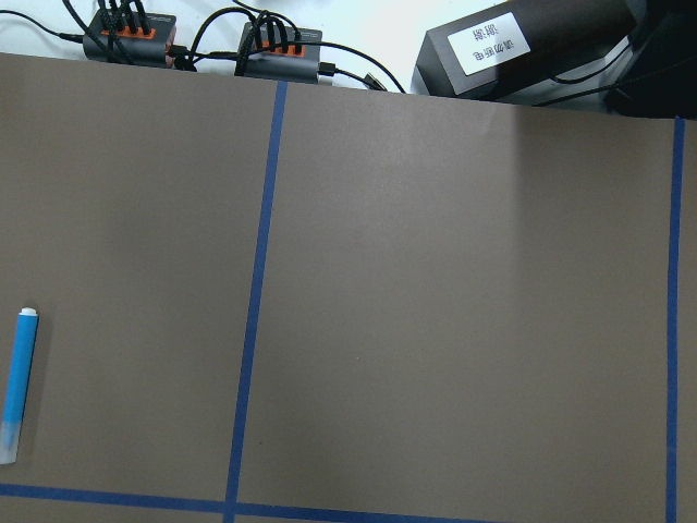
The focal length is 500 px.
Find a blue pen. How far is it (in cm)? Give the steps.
Location: (20, 365)
Endpoints: (5, 463), (29, 309)
Apparent size = sqrt((29 - 5)**2 + (463 - 309)**2) = 156 px
Physical size ~ 13.4 cm
Depth = focal length * physical size / apparent size = 500 * 13.4 / 156 = 42.9 cm
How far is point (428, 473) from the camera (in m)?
0.45
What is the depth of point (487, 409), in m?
0.46
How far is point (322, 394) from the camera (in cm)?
45.9
